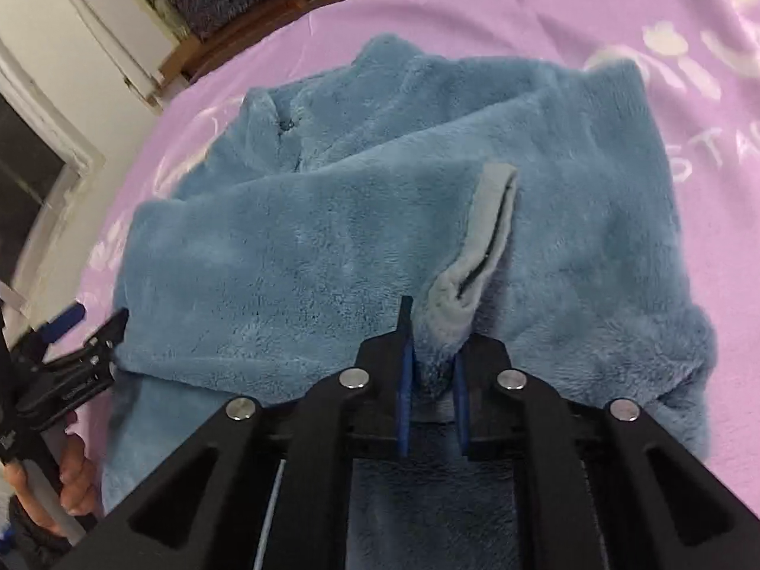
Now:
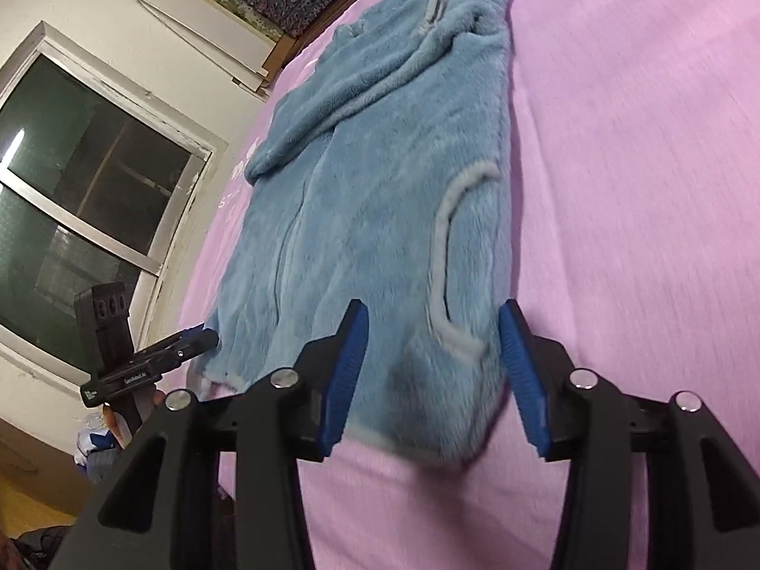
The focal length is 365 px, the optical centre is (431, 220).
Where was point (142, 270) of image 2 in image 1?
[6, 304]
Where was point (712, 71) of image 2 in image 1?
out of view
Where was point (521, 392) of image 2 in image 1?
on the gripper
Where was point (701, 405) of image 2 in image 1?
on the gripper
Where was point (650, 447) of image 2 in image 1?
on the gripper
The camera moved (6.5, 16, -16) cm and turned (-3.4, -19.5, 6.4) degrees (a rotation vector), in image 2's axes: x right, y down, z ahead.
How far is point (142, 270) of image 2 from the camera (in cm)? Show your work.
In image 1: (6, 304)
Lens distortion: too large to triangulate
Depth ≈ 106.9 cm
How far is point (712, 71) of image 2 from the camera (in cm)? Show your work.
In image 1: out of view, so can't triangulate
Depth ≈ 10.6 cm
